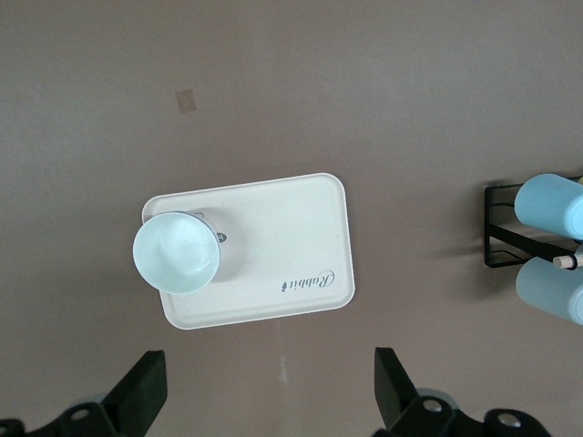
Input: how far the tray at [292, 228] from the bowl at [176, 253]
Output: Around 18.0 centimeters.
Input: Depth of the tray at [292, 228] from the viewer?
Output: That's 54.5 centimeters.
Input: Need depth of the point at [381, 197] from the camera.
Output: Somewhere near 54.3 centimeters.
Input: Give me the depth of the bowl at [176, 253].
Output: It's about 53.0 centimeters away.
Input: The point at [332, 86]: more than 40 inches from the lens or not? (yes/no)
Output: no
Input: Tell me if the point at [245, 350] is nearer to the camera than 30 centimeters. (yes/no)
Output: no
